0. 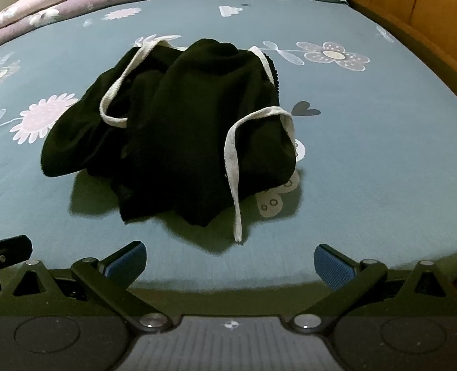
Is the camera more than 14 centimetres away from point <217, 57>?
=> yep
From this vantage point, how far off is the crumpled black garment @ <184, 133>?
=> 19.2 centimetres
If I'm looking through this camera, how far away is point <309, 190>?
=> 26.9 centimetres
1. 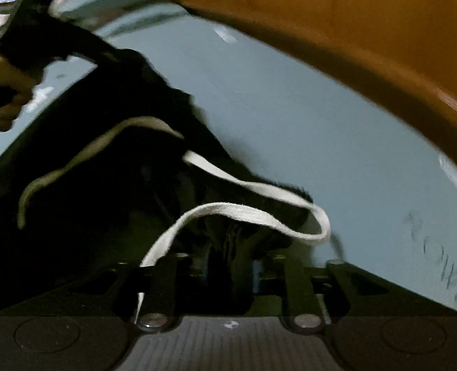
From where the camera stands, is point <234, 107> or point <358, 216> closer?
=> point <358, 216>
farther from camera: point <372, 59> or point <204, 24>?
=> point <204, 24>
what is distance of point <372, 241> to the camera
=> 19.3 centimetres
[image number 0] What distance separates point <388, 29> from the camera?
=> 61.5 centimetres
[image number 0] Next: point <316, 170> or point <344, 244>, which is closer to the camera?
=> point <344, 244>
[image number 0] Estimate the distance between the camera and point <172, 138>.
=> 19.1 centimetres
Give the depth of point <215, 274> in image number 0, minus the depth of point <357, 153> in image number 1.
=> -3.9 centimetres
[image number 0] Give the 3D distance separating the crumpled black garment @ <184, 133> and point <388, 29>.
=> 84.0 centimetres
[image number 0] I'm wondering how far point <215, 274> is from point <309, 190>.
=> 13.2 centimetres
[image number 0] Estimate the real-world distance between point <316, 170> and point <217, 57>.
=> 16.2 centimetres
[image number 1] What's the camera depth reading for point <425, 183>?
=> 21.8 centimetres
